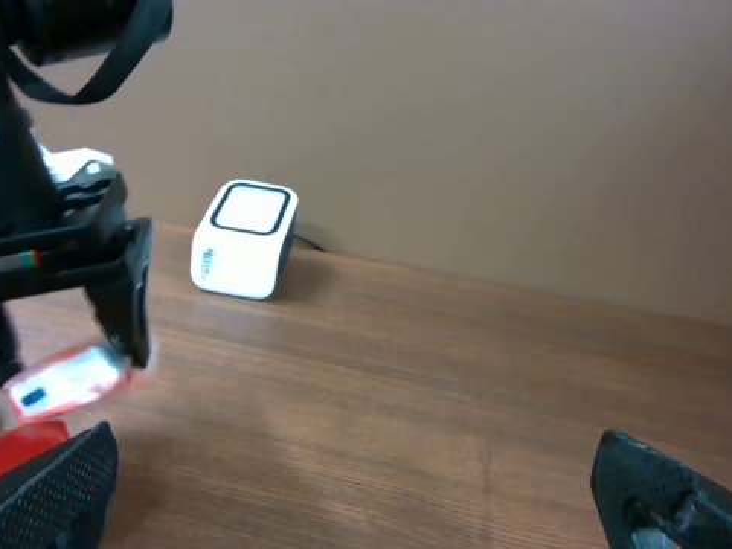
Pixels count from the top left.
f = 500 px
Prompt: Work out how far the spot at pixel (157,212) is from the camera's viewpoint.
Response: I'd say 25.9 in.

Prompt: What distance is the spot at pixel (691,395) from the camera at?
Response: It's 18.6 in away.

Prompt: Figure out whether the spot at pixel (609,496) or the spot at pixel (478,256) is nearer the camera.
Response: It's the spot at pixel (609,496).

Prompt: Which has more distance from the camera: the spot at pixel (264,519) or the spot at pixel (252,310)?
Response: Looks like the spot at pixel (252,310).

